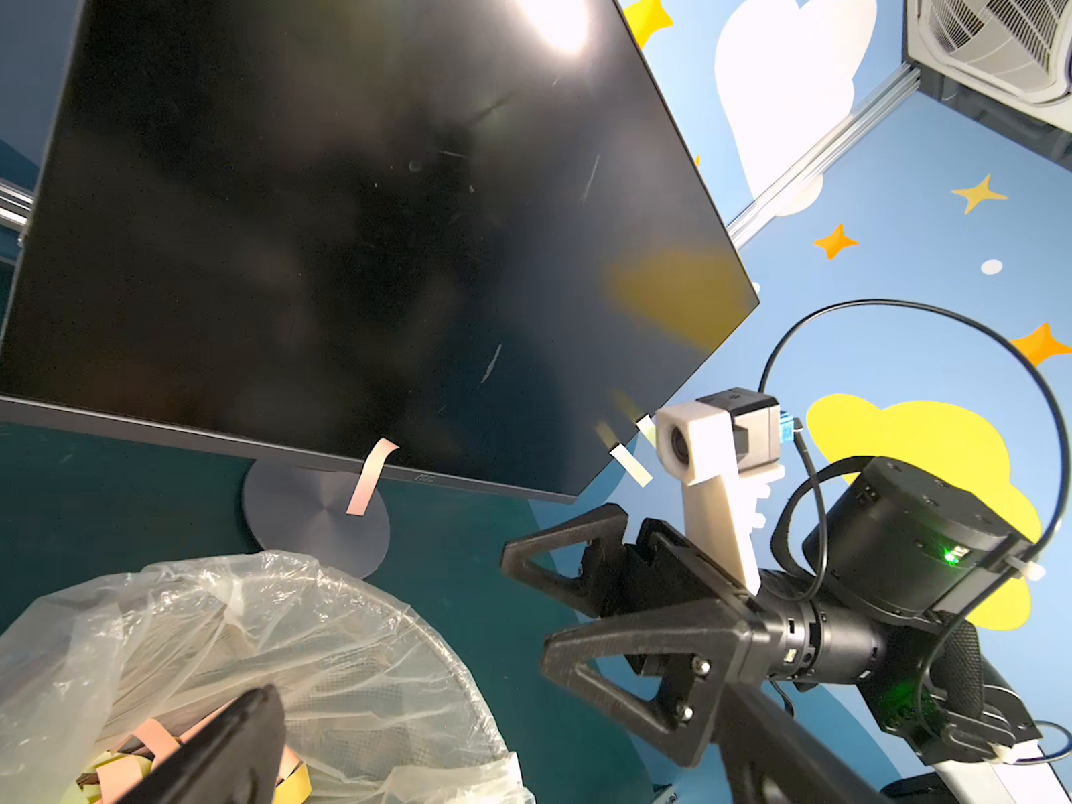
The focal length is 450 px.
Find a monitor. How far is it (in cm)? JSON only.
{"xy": [375, 222], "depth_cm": 26.7}
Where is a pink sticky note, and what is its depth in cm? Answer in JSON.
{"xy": [384, 447], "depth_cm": 40.1}
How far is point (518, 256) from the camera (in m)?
0.33
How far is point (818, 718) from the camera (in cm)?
68.3
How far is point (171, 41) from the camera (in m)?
0.18
